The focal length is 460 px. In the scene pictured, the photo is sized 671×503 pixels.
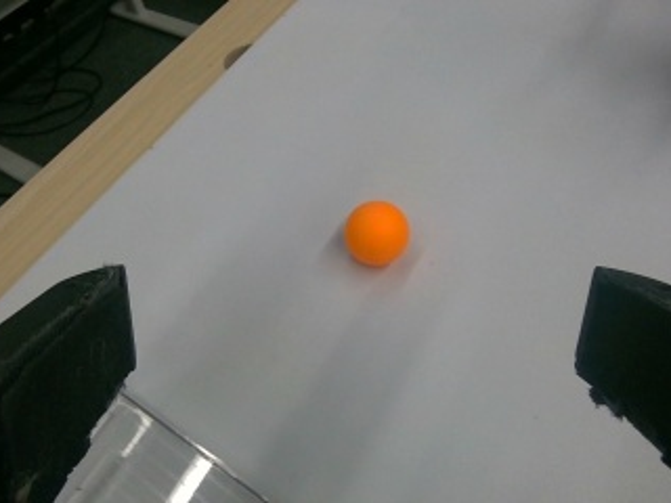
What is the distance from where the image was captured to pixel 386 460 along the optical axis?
0.24 meters

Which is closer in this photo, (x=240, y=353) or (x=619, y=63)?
(x=240, y=353)

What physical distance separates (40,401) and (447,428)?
22.9 cm

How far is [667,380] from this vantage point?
72 millimetres

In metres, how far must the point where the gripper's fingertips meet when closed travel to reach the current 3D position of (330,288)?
0.19

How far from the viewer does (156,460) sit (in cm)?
25.1

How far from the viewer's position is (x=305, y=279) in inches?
12.06

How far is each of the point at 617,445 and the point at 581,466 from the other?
2.2cm

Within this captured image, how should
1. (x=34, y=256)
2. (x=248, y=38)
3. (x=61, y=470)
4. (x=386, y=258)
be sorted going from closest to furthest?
(x=61, y=470), (x=386, y=258), (x=34, y=256), (x=248, y=38)

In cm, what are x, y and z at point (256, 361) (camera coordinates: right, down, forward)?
(-4.9, 6.8, 27.9)

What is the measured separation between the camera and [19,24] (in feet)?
5.95

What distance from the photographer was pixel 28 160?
4.459 feet

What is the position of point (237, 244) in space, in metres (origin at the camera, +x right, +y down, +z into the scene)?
(-0.071, -0.005, 0.327)

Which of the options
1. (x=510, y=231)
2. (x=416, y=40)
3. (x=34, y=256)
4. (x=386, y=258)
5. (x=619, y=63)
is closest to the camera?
(x=386, y=258)

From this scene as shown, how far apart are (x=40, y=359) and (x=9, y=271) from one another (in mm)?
368

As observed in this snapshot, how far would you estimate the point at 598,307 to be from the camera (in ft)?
0.27

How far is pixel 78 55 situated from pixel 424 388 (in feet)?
6.36

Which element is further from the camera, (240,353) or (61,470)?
(240,353)

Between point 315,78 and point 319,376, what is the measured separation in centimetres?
27.4

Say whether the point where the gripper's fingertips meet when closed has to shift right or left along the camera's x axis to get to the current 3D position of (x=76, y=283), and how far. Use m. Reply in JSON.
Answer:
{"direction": "left", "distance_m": 0.048}

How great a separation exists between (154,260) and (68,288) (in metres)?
0.27

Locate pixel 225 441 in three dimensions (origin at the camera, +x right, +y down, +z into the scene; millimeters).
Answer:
(-63, 108, 255)

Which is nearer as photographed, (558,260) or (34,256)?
(558,260)

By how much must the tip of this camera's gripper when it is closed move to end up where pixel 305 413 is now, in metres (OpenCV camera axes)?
(-0.022, 0.086, 0.146)

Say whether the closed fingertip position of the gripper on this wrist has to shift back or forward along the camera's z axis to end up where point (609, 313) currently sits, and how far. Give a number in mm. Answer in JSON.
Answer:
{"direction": "back", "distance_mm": 32}

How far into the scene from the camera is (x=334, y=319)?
0.949 feet

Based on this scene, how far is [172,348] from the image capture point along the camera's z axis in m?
0.29
